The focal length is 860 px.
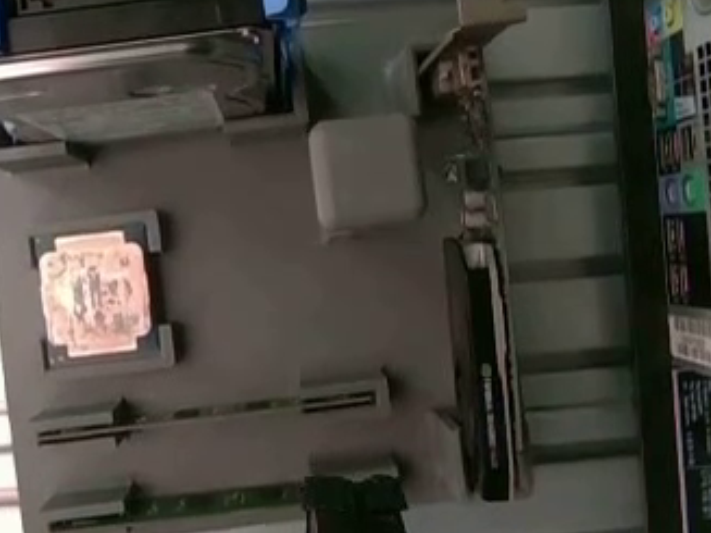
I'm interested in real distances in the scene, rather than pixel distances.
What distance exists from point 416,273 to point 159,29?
177mm

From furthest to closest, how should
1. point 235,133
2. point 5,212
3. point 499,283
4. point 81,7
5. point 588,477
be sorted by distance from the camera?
point 588,477 → point 5,212 → point 235,133 → point 499,283 → point 81,7

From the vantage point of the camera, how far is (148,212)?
1.125 ft

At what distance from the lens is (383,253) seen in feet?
1.179

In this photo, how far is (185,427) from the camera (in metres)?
0.356

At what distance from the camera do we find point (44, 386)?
35.1 centimetres

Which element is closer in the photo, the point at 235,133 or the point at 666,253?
the point at 235,133

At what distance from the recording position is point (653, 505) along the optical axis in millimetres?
369

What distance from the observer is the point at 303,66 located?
358 millimetres

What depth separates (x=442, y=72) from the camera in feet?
1.011

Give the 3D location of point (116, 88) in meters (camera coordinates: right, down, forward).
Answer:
(-0.068, -0.051, 0.239)

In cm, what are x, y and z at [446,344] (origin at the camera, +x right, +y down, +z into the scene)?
(3.7, 3.2, 36.0)

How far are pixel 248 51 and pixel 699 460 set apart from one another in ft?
0.849

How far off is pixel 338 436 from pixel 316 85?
14.7 centimetres

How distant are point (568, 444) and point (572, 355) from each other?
39 mm

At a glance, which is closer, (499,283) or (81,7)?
(81,7)

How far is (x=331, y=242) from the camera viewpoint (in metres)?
0.359

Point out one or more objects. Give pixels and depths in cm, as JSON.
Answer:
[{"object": "grey holder", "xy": [238, 268], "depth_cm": 35.5}]
